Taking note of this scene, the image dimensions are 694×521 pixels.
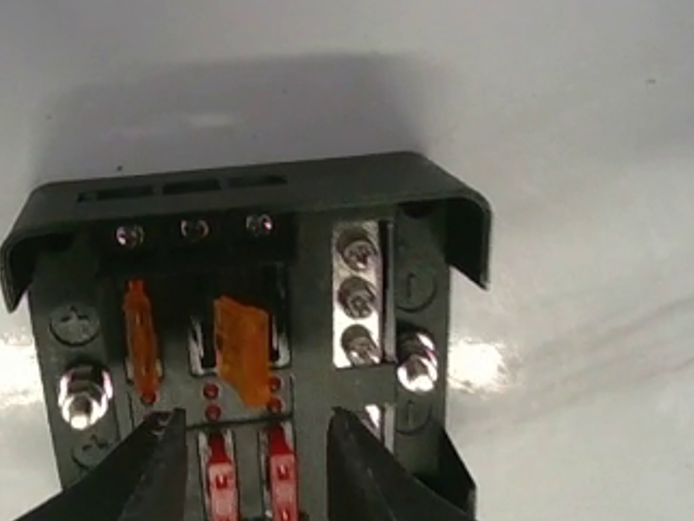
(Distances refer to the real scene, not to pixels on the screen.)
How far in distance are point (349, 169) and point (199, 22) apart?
4.1 centimetres

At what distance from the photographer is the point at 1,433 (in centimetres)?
18.7

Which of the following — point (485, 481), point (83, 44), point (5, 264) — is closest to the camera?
point (5, 264)

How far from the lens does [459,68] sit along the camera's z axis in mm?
180

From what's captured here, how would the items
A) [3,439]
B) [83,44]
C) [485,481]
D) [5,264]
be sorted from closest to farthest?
[5,264]
[83,44]
[3,439]
[485,481]

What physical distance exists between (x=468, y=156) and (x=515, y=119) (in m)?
0.012

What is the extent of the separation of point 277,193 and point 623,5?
82 millimetres

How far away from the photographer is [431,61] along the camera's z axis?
0.178m

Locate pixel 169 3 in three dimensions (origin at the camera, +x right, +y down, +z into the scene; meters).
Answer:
(-0.034, -0.049, 0.164)

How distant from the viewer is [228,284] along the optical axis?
161mm

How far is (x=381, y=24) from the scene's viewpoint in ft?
0.569

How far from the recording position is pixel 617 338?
0.210 meters

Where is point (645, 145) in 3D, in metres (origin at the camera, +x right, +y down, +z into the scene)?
(0.064, -0.025, 0.194)

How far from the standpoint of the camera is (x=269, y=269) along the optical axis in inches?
6.34

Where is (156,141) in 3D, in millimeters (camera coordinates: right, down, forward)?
(-39, -24, 172)

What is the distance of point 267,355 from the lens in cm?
16.3

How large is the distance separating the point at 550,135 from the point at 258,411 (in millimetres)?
86

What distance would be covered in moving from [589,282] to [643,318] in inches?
0.71

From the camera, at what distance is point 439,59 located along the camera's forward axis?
0.178 metres

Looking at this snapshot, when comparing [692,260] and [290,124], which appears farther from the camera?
[692,260]

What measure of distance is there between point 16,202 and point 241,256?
0.051 meters

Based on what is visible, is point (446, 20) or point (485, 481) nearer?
point (446, 20)

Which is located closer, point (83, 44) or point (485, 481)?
point (83, 44)
